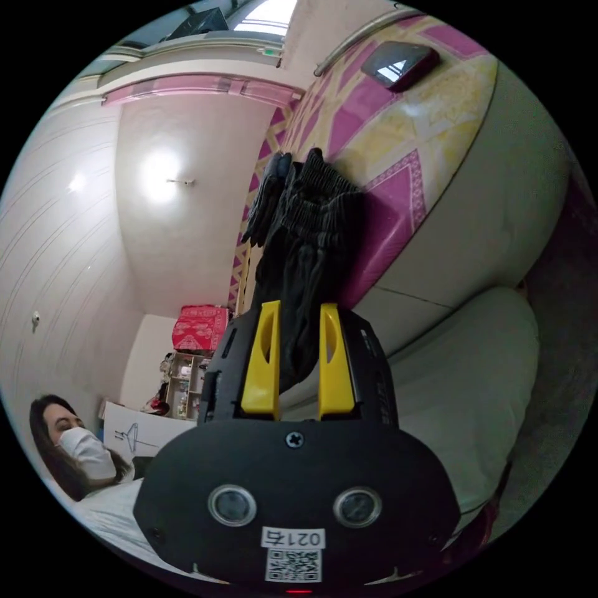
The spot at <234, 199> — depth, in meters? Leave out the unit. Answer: 2.15
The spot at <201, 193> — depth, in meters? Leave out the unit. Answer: 1.98
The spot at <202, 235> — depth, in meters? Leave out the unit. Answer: 2.50
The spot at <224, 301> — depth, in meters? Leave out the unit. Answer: 3.79
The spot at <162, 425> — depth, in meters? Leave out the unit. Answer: 1.89
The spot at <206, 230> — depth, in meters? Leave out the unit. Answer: 2.45
